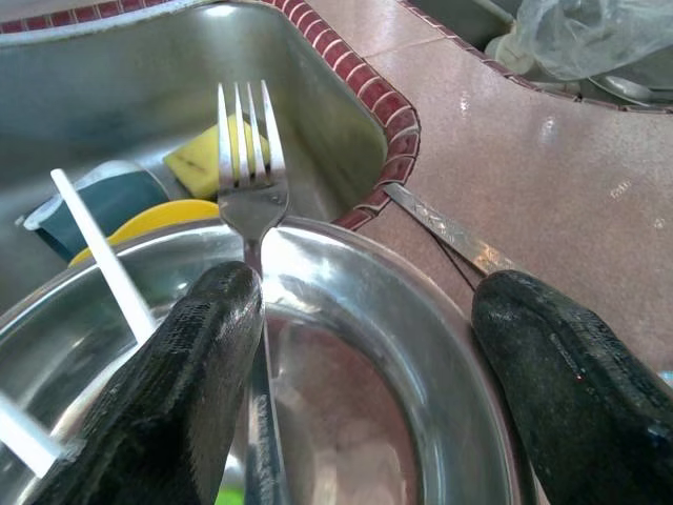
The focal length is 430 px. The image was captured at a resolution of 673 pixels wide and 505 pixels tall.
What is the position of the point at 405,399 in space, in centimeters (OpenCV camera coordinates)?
(1.9, 4.2, 12.0)

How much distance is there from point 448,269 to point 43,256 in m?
0.390

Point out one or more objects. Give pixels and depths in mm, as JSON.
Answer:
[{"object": "fork", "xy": [244, 179], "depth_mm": 151}]

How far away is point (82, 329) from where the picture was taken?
0.131 meters

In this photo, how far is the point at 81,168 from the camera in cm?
42.9

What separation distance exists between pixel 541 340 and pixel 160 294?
113mm

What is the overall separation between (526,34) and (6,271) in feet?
1.814

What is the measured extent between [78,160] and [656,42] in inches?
22.77

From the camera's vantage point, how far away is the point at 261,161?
153 mm

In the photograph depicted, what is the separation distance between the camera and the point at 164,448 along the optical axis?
0.191ft

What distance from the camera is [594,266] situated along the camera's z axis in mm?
154

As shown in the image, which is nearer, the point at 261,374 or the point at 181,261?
the point at 261,374

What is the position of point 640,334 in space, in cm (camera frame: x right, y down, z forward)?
(9.7, 2.7, 13.6)

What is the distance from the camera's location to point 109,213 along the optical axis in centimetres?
33.9

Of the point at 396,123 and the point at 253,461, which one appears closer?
the point at 253,461

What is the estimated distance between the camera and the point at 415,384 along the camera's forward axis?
11.8 cm

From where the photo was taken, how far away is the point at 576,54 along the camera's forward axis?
43.9 cm

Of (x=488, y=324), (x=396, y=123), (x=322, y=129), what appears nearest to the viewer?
(x=488, y=324)
